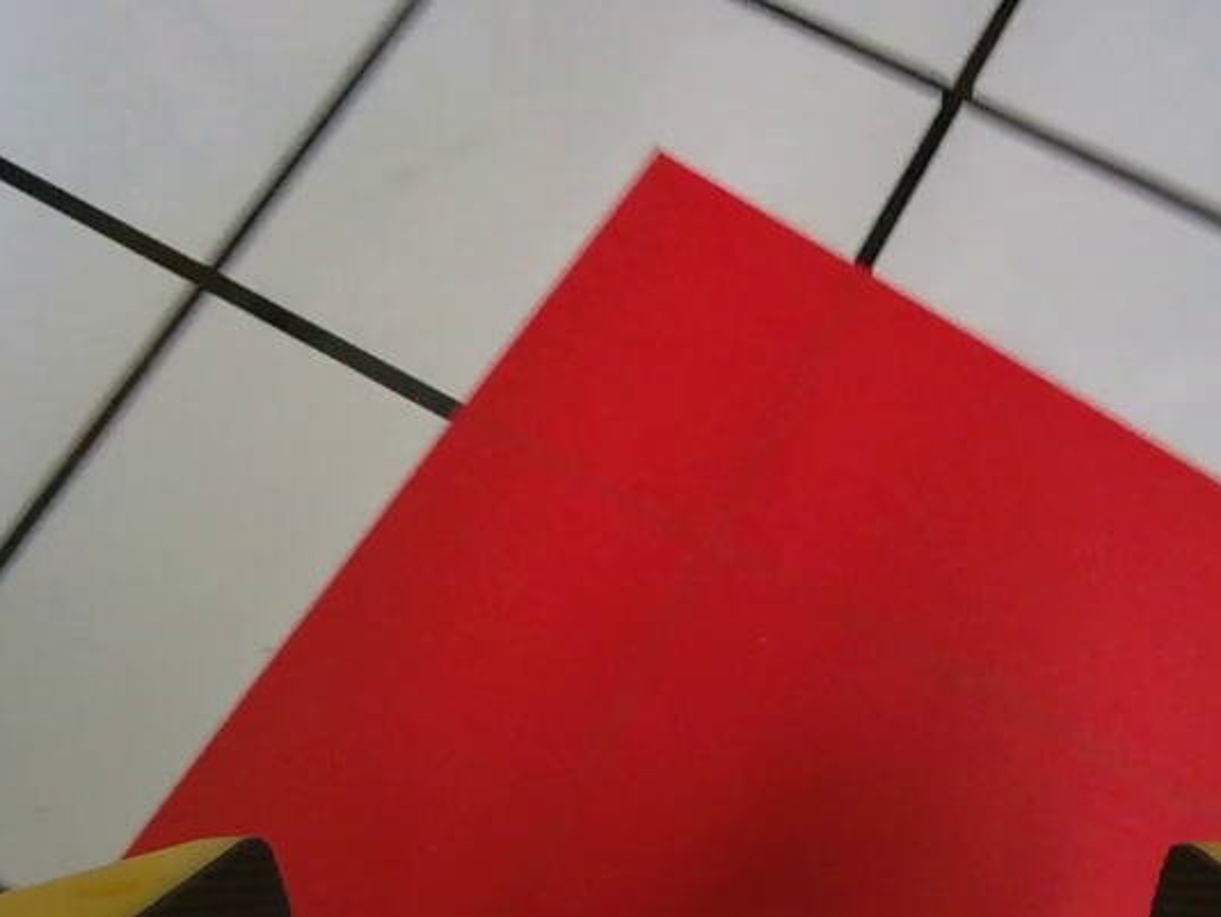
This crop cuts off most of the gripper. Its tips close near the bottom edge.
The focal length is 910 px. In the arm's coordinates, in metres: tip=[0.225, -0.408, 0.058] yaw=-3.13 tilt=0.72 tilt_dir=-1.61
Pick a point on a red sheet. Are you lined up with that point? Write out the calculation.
Red sheet: pixel (748, 730)
Going straight down, the gripper lands at: (704, 854)
Gap right in the picture ~ 0.007 m
Gap up in the picture ~ 0.019 m
Picture right, in the arm's axes = (cos(yaw), sin(yaw)) = (cos(-3.13), sin(-3.13)) = (-1.000, -0.012)
Picture up, in the arm's axes = (-sin(yaw), cos(yaw)) = (0.012, -1.000)
Move = gap right * picture right + gap up * picture up = 0.007 * (-1.000, -0.012) + 0.019 * (0.012, -1.000) = (-0.007, -0.019) m
New position = tip + move = (0.225, -0.408) + (-0.007, -0.019) = (0.218, -0.427) m
Length of the move = sqrt((-0.007)**2 + (-0.019)**2) = 0.02025 m
Lined up (within 0.02 m)? 0.02025 >= 0.02, so no
